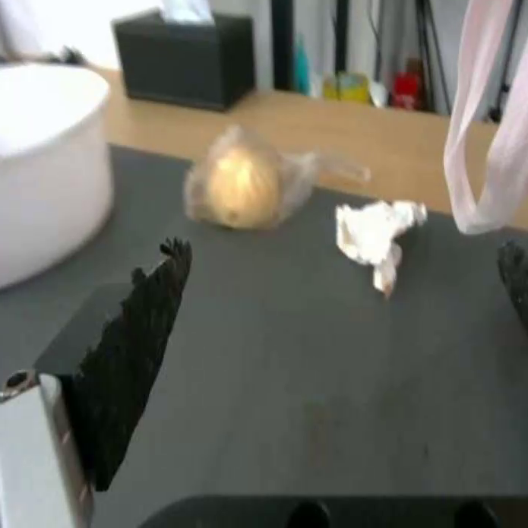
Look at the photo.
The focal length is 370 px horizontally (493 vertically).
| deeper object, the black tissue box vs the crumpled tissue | The black tissue box. |
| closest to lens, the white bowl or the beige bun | The white bowl. |
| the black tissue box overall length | 230 millimetres. |
